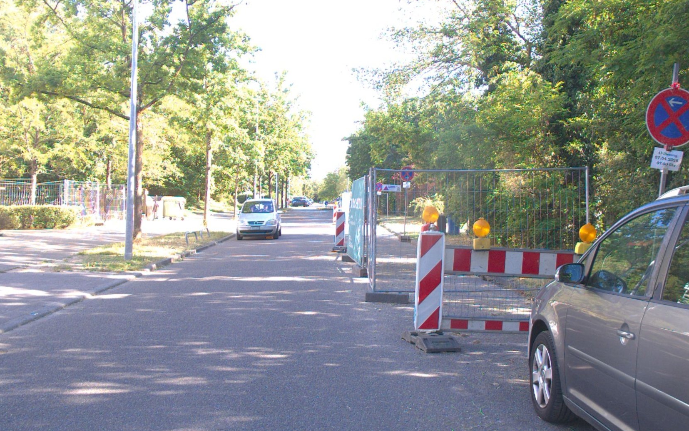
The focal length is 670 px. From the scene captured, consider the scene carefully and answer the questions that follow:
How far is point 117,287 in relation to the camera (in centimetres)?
1232

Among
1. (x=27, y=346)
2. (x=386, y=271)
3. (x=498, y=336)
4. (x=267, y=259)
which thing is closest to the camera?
(x=27, y=346)

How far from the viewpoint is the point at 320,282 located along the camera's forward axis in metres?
12.6

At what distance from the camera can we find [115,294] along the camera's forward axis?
11373mm

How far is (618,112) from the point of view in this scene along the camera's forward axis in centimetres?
1180

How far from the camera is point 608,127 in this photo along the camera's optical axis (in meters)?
11.8

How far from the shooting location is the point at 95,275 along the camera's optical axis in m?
13.4

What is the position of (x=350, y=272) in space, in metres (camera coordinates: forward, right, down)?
(14.42, 0.13, 1.17)

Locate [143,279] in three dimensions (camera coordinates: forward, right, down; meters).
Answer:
(13.54, -4.01, 1.22)

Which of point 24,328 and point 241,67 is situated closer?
point 24,328

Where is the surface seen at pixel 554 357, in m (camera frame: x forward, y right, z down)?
(4.98, 1.56, 1.00)

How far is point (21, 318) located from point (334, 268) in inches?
306

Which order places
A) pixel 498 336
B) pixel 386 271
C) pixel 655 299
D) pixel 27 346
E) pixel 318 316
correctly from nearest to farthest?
1. pixel 655 299
2. pixel 27 346
3. pixel 498 336
4. pixel 318 316
5. pixel 386 271

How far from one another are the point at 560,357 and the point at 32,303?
8018mm

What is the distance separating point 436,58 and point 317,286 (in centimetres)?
1126

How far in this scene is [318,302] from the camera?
10113mm

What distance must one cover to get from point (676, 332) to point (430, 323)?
14.3ft

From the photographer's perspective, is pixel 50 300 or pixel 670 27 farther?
pixel 50 300

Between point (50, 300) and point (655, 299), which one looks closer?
point (655, 299)

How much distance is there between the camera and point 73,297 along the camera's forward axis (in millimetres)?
10709

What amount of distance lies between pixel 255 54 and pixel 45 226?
1255cm

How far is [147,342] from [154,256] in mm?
10271

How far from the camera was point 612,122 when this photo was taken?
11898 millimetres
